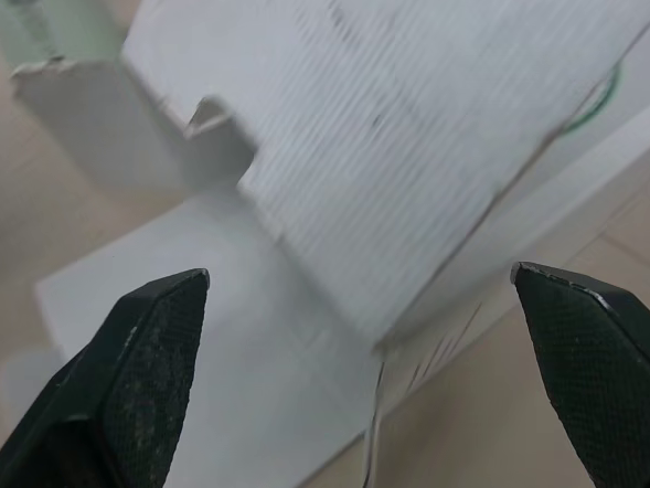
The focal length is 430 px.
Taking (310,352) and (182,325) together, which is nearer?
(182,325)

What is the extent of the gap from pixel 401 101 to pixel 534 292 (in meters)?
0.05

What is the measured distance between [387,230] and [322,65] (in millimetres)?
40

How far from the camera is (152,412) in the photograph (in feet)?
0.23

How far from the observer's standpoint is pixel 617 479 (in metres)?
0.07

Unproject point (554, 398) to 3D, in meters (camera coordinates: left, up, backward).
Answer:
(-0.045, -0.030, -0.085)

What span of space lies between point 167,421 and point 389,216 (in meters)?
0.05

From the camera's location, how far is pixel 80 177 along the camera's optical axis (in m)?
0.25

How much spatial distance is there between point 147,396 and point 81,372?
0.44 inches

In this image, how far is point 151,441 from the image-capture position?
68 millimetres

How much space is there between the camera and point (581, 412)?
7.6cm

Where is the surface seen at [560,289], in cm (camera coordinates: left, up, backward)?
(-4.5, -0.9, -8.2)

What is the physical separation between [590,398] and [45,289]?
0.23 meters

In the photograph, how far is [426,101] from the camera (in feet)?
0.26

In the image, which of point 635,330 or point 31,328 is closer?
point 635,330

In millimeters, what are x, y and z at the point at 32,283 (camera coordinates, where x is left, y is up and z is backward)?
(146, -20, -216)

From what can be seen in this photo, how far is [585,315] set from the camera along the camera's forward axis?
0.07m

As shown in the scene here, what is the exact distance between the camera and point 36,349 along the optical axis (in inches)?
7.73

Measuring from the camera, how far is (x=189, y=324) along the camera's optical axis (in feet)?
0.28

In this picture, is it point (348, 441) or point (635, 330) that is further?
point (348, 441)

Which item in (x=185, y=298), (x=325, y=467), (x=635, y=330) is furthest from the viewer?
(x=325, y=467)

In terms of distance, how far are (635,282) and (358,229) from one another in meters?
0.18

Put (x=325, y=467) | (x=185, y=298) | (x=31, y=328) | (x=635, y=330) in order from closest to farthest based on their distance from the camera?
(x=635, y=330), (x=185, y=298), (x=325, y=467), (x=31, y=328)
